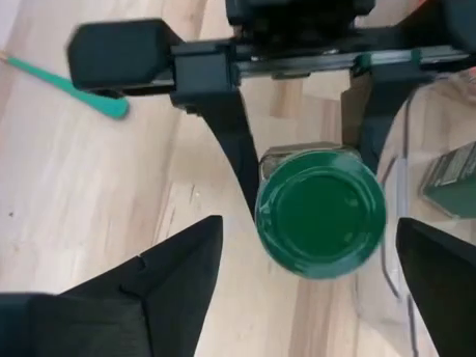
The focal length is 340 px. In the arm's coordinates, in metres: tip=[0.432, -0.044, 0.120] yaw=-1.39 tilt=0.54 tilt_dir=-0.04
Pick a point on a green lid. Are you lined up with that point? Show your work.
Green lid: at (319, 214)
Going straight down, the gripper lands at: (310, 227)
Error right in the picture ≈ 0.003 m
Error up in the picture ≈ 0.005 m
Picture right, in the arm's axes = (cos(yaw), sin(yaw)) = (cos(-1.39), sin(-1.39)) = (0.180, -0.984)
Picture up, in the arm's axes = (-sin(yaw), cos(yaw)) = (0.984, 0.180)
Move = error right × picture right + error up × picture up = 0.003 × (0.180, -0.984) + 0.005 × (0.984, 0.180) = (0.005, -0.002) m
New position = tip + move = (0.432, -0.044) + (0.005, -0.002) = (0.437, -0.046) m
Distance to move = √(0.005² + (-0.002)²) = 0.005 m
Lined up (within 0.02 m)? 0.005 < 0.02, so yes
